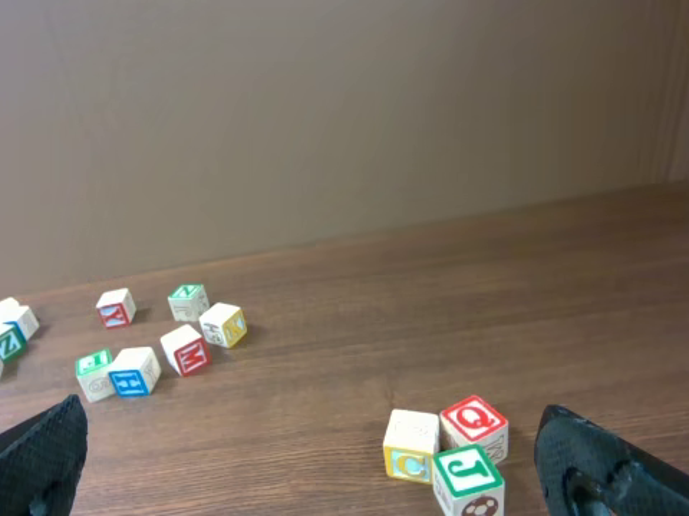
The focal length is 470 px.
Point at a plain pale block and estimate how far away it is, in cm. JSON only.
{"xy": [412, 430], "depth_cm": 28.5}
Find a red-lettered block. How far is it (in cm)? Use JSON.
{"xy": [187, 350], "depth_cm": 41.3}
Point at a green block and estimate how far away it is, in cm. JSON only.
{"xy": [91, 363], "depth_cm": 40.8}
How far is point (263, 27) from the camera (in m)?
0.527
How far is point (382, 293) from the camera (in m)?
0.490
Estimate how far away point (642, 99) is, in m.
0.582
